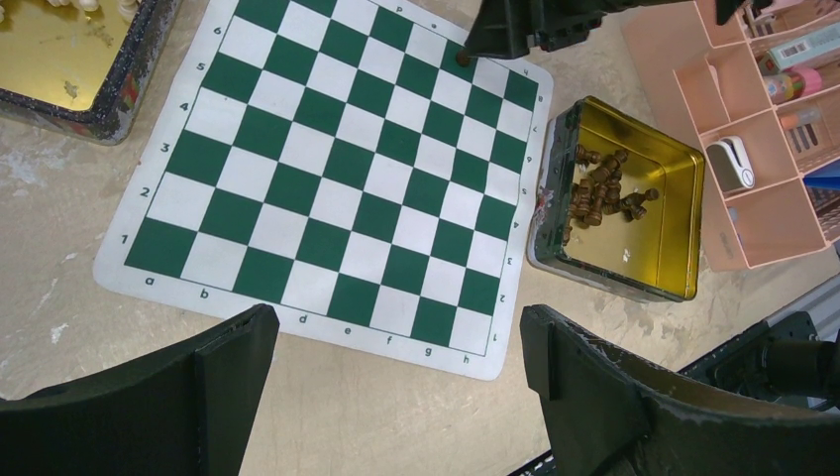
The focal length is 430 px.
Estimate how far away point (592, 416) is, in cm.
9.3
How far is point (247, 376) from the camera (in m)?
0.121
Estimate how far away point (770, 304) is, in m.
0.546
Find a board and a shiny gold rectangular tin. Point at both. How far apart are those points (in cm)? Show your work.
Board: at (328, 198), depth ≈ 36.0 cm
Shiny gold rectangular tin: at (634, 258), depth ≈ 46.8 cm
Offset in the image plane ≈ 31.7 cm
Depth offset = 46.8 - 36.0 = 10.8 cm
Total distance = √(offset in the image plane² + depth offset²) = √(31.7² + 10.8²) = 33.5 cm
